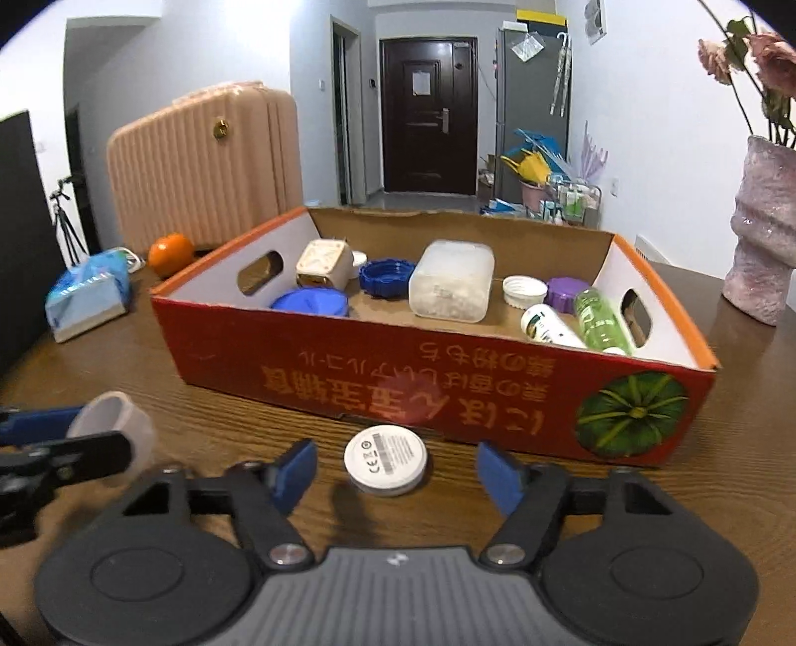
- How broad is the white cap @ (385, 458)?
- 4.1 cm.
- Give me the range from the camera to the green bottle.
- 22.9 cm.
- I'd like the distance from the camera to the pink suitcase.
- 39.4 cm.
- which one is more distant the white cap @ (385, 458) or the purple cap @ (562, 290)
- The purple cap.
